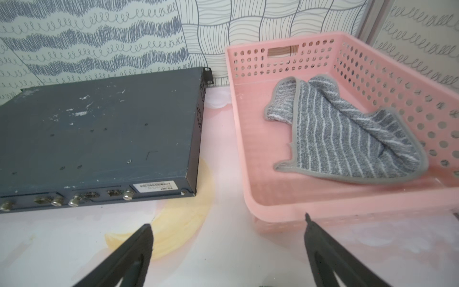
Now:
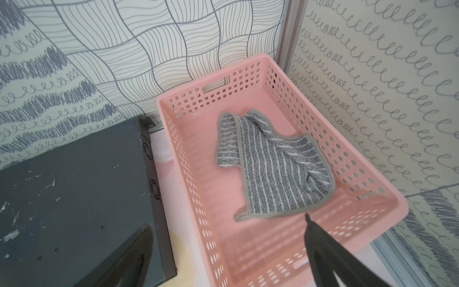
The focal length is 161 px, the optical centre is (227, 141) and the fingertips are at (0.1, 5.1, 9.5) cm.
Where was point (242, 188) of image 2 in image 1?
[290, 143]
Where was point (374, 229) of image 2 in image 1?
out of view
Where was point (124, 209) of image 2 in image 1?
[169, 117]
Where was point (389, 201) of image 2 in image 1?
out of view
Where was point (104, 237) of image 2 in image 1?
[145, 131]
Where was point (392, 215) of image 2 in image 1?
out of view
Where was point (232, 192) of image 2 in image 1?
[276, 145]
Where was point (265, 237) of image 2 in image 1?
[309, 196]
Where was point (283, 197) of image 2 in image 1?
[342, 163]
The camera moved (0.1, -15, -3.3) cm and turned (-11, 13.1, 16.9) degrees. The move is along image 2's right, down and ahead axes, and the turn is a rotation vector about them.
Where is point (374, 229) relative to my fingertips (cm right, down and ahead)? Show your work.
In image 1: out of view, so can't triangulate
Depth ~ 18.9 cm
Right of the camera ~ 17.3 cm
Down from the camera ~ 9.7 cm
Offset = (right, down, depth) - fingertips = (17.3, 9.7, 18.9) - (0.1, 5.1, 9.5) = (17.2, 4.6, 9.4) cm
Between the fingers? no
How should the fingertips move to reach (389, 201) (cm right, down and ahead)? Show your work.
In image 1: out of view, so can't triangulate
Depth ~ 21.1 cm
Right of the camera ~ 21.4 cm
Down from the camera ~ 7.3 cm
Offset = (right, down, depth) - fingertips = (21.4, 7.3, 21.1) - (0.1, 5.1, 9.5) = (21.3, 2.2, 11.6) cm
Between the fingers? no
